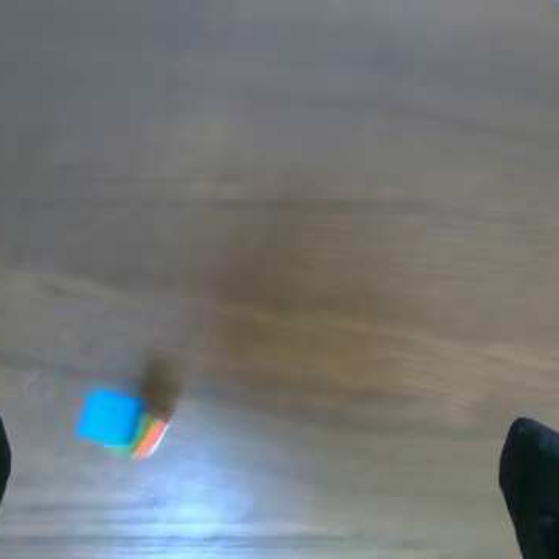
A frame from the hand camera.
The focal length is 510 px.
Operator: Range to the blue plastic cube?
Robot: 30.2 centimetres
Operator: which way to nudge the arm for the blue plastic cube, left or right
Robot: Left
